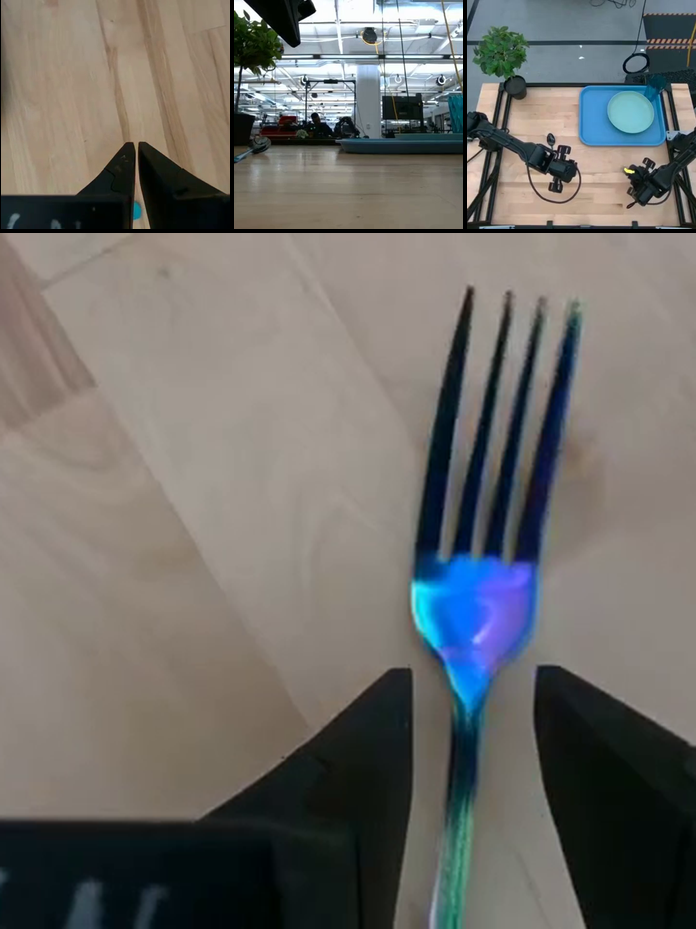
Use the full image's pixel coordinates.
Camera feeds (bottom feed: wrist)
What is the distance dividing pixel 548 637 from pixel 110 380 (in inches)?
3.94

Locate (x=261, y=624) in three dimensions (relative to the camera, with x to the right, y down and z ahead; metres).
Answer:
(-0.016, 0.009, 0.124)

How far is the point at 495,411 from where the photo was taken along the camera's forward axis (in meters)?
0.123

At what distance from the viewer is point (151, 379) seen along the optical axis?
0.125 m

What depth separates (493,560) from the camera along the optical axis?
11.9 centimetres

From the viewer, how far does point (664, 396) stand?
12.3 centimetres

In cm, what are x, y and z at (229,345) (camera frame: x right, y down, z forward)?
(-2.3, -4.6, 12.5)

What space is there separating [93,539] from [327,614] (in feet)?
0.155

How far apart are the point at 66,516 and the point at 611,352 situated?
0.114 metres

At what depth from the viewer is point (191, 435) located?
125mm

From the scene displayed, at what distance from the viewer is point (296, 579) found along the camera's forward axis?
124 millimetres

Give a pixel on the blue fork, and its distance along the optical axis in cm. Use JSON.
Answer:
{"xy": [476, 601], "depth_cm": 11.7}

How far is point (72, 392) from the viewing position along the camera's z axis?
4.95 inches

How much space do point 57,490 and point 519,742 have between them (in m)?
0.103

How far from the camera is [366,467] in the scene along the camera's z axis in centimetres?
12.4
